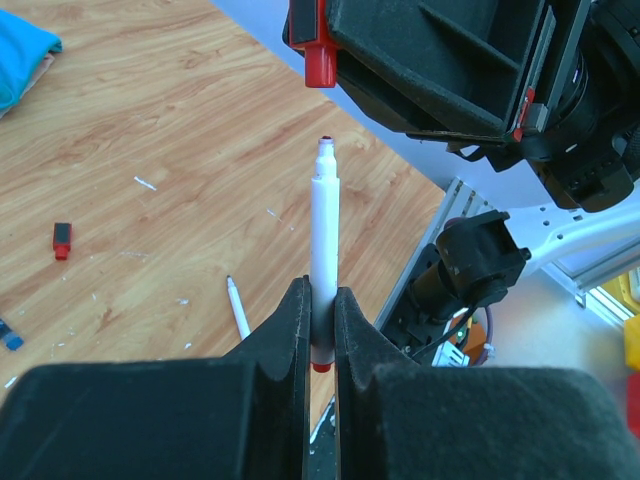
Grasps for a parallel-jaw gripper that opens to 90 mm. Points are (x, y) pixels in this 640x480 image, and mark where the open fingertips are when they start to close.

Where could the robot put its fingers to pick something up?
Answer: [[38, 243], [85, 244]]

